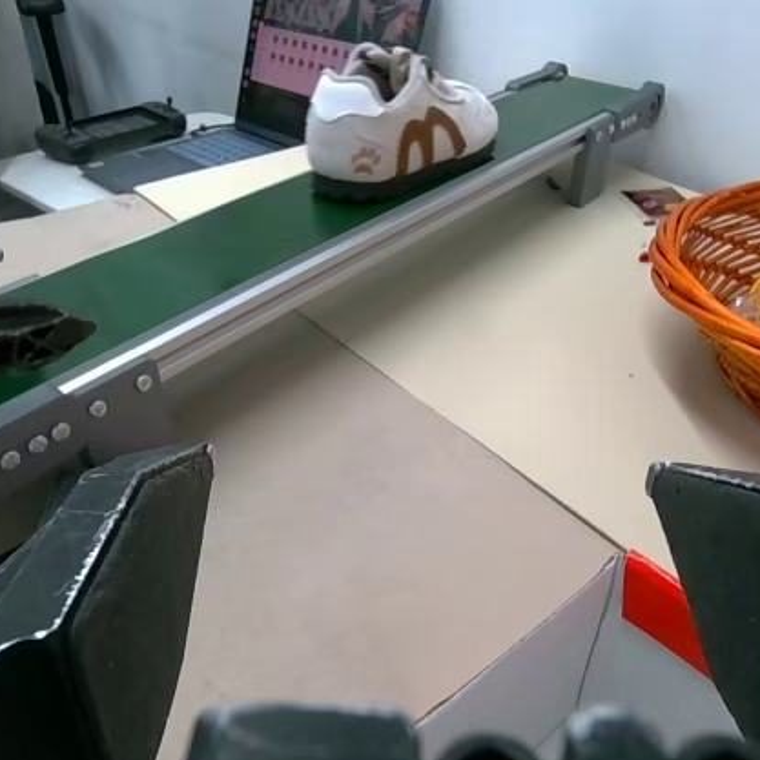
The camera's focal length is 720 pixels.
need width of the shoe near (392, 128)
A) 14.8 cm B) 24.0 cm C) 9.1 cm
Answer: C
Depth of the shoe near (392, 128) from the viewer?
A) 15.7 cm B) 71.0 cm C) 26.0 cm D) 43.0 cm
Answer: D
